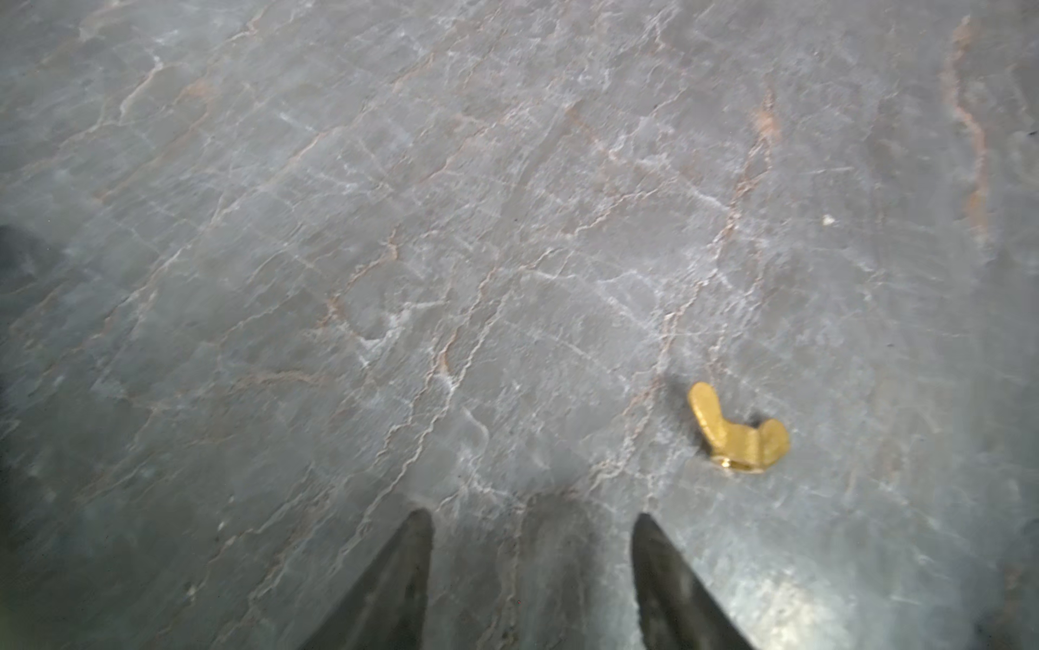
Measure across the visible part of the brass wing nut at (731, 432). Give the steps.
True size ≈ 2.9 cm
Edge pixels: (695, 414), (779, 458)
Apparent size = √((779 − 695)² + (458 − 414)²) = 95 px
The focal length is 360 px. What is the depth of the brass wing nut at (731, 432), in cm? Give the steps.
Depth = focal length × true size ÷ apparent size = 360 × 2.9 ÷ 95 = 11.0 cm
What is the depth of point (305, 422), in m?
0.117
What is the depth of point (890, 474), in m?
0.119
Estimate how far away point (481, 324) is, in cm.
13.2
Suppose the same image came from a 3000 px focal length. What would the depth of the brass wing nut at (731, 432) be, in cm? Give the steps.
Depth = focal length × true size ÷ apparent size = 3000 × 2.9 ÷ 95 = 91.6 cm
